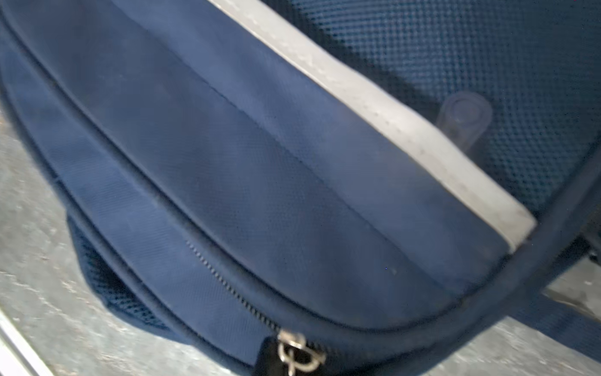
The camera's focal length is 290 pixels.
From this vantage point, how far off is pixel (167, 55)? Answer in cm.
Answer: 10.6 centimeters
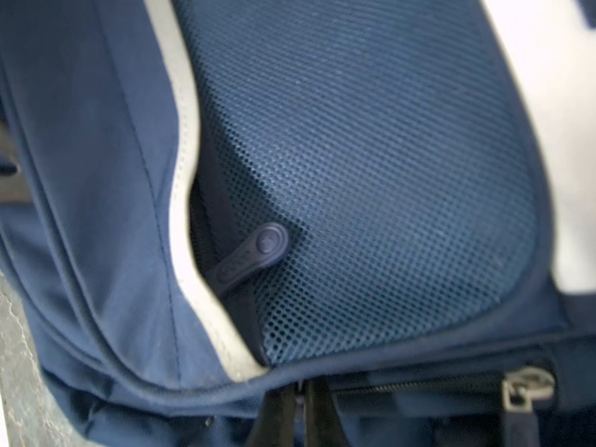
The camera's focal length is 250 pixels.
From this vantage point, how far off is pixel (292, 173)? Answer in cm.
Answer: 7.4 centimeters
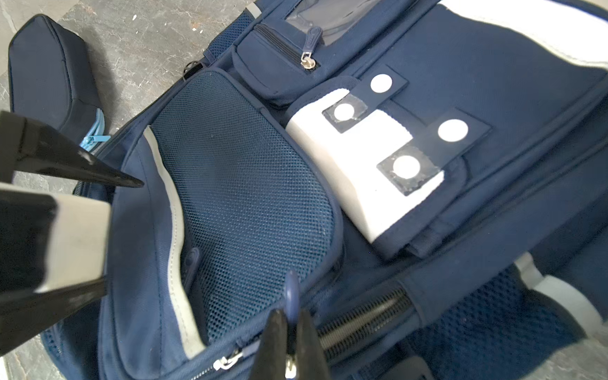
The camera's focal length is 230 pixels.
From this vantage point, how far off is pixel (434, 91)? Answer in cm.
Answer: 16.5 centimeters
